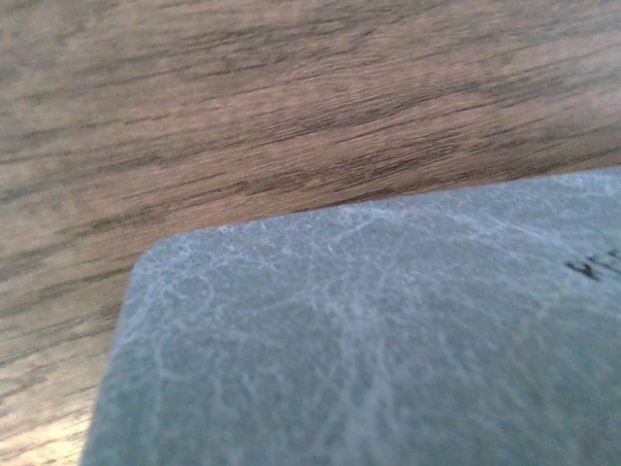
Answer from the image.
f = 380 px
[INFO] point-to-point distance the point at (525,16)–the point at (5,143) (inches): 4.3
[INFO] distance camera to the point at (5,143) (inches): 2.6
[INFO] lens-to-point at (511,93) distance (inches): 3.5
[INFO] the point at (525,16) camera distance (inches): 3.3
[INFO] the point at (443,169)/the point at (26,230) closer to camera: point at (26,230)
